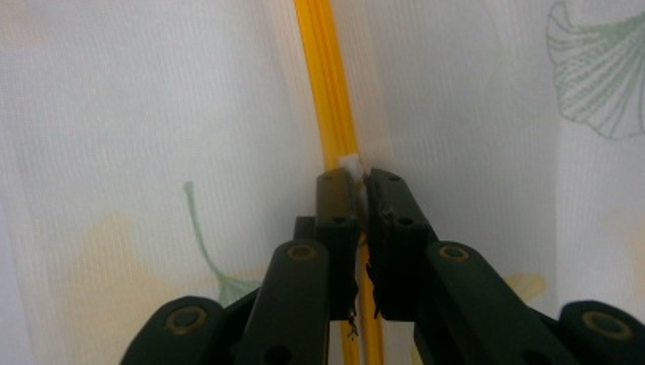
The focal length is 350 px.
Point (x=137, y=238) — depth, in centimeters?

10.8 centimeters

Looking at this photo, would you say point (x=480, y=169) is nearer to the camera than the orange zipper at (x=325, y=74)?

No

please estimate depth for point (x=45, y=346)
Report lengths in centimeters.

10.5 centimeters

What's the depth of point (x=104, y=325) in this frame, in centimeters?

10.7 centimeters

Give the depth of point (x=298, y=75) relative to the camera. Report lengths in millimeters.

93 millimeters

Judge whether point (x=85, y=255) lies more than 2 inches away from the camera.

Yes

